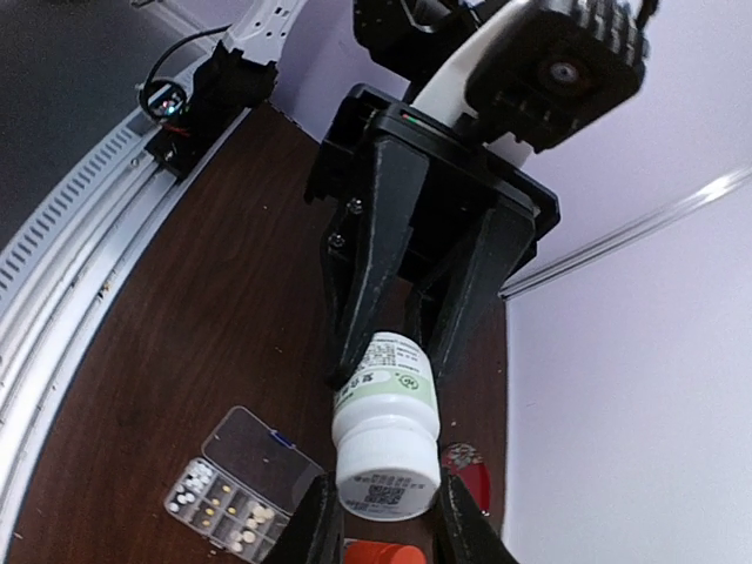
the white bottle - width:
1 inch
